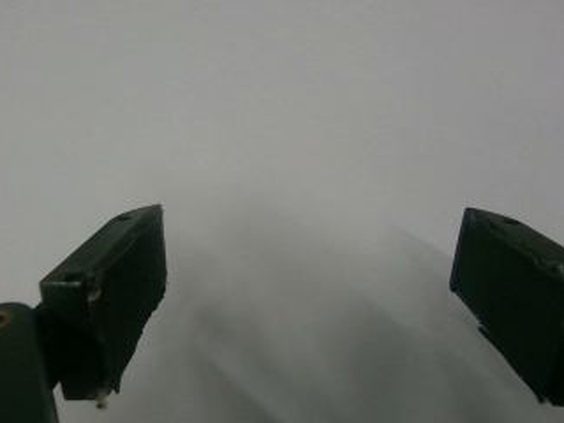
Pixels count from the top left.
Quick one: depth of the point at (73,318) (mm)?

About 60 mm from the camera.

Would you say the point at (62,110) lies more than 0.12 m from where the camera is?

yes

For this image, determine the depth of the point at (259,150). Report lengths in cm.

The depth is 17.0 cm.

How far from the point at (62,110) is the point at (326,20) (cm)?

About 16.2 cm apart.

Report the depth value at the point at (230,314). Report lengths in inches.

5.0 in, roughly.

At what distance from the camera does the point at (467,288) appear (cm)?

Looks like 9.6 cm.

